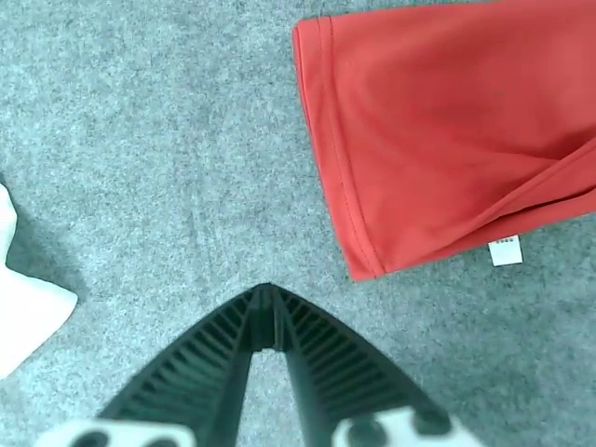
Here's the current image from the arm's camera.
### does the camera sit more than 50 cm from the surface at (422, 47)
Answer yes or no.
no

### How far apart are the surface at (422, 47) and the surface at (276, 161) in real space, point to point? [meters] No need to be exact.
0.10

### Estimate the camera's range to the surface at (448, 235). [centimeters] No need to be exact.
23

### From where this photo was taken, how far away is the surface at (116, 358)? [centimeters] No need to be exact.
27

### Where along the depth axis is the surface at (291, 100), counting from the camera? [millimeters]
243

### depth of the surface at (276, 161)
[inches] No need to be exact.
10

